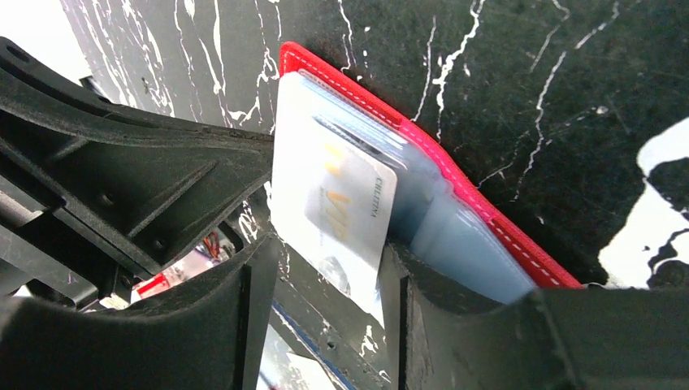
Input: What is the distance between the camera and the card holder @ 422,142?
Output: 11.2 centimeters
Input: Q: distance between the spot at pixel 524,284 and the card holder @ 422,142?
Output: 5.1 centimeters
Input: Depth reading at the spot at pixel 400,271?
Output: 9.9 centimeters
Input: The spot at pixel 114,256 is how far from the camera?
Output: 14.2 centimeters
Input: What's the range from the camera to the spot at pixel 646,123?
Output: 7.2 centimeters
